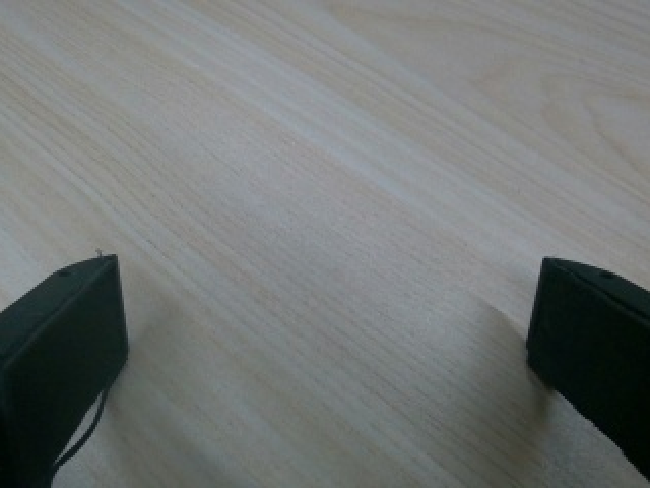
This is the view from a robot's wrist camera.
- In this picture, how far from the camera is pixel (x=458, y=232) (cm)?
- 11.8 cm or so.
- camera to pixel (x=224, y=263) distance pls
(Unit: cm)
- Somewhere near 10.9 cm.
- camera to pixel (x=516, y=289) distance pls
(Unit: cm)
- Roughly 11.2 cm.
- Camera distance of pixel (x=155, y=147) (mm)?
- That's 124 mm.
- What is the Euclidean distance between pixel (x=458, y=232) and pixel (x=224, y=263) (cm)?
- Just about 6.1 cm.
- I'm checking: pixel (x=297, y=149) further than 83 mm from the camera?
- yep
